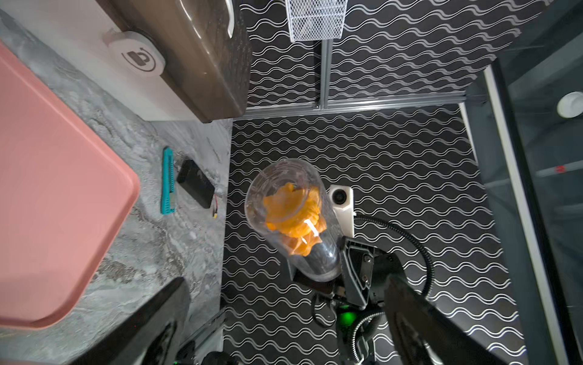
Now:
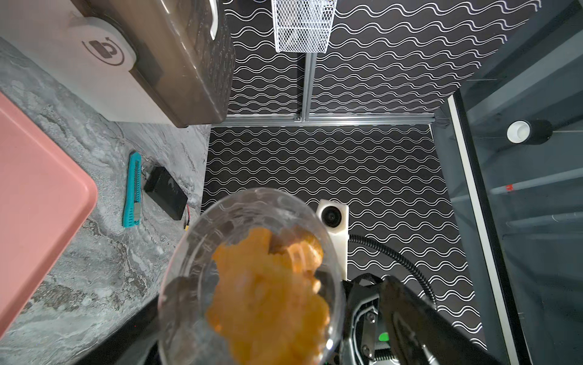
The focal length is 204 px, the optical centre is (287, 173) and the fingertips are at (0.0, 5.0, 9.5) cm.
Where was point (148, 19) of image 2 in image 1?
[173, 27]
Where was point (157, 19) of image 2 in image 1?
[181, 25]
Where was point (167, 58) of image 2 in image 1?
[191, 59]
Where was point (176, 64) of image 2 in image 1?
[198, 64]
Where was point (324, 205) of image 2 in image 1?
[334, 188]
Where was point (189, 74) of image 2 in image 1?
[210, 72]
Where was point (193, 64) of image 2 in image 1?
[213, 63]
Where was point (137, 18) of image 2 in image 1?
[164, 27]
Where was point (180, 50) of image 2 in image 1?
[201, 51]
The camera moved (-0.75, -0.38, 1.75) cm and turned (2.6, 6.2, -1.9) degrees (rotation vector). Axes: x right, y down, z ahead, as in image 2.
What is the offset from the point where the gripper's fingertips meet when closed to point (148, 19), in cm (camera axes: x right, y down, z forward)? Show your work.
Same point in image 1: (173, 27)
Lens distortion: small
Without the rotation = (173, 27) rotated by (-2.6, -6.2, 1.9) degrees = (152, 27)
Disparity in y = 27 - 19 = 8 px, too small to triangulate
Depth ~ 20.2 cm
Right of the camera ~ -13.7 cm
Down from the camera ~ -14.2 cm
From the fingertips = (right, down, depth) - fingertips = (-13.7, -14.2, 20.2) - (0.0, 5.0, 9.5) = (-13.7, -19.2, 10.7) cm
Between the fingers? no
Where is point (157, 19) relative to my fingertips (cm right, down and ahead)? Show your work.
Same point in image 1: (181, 25)
Lens distortion: small
Without the rotation = (181, 25) rotated by (-2.6, -6.2, 1.9) degrees = (160, 26)
Disparity in y = 26 - 19 = 7 px, too small to triangulate
Depth ~ 20.3 cm
Right of the camera ~ -12.9 cm
Down from the camera ~ -14.3 cm
From the fingertips = (right, down, depth) - fingertips = (-12.9, -14.3, 20.3) - (0.0, 5.0, 9.5) = (-12.9, -19.3, 10.8) cm
Between the fingers? no
